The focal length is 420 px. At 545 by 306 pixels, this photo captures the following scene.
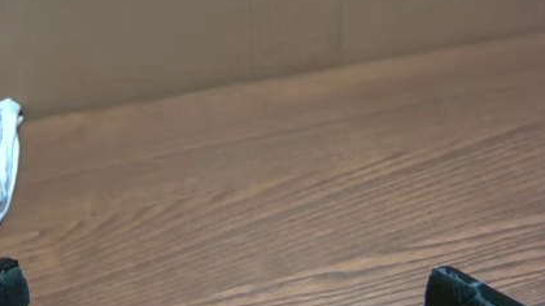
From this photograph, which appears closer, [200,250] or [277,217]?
[200,250]

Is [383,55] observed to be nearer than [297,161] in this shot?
No

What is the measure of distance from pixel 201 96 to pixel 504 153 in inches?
14.88

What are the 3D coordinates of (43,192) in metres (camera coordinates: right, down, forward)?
(-0.237, 0.041, 0.414)

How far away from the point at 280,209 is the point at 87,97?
1.215ft

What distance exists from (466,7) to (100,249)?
0.676m

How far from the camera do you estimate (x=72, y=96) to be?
0.583m

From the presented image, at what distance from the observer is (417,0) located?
682 millimetres

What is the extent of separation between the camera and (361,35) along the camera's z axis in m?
0.682

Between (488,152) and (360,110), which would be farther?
(360,110)

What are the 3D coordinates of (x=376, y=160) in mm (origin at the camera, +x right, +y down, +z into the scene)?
(106, 7, 450)

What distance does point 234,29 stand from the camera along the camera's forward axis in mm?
610

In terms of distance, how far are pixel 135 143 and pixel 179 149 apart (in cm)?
6.0

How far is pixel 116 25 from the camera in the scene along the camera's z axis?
0.555 meters

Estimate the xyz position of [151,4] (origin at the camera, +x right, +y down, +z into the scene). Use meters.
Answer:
(-0.167, -0.204, 0.556)

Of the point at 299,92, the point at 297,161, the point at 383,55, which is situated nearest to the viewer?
the point at 297,161

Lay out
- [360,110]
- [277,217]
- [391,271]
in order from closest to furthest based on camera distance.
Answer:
[391,271]
[277,217]
[360,110]

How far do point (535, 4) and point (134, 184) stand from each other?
73.7 cm

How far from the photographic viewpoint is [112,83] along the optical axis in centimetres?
59.2

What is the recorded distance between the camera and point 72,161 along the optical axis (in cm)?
46.4

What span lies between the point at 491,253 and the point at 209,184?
245 mm

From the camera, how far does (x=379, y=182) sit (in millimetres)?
417

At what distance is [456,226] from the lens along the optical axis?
0.364 meters
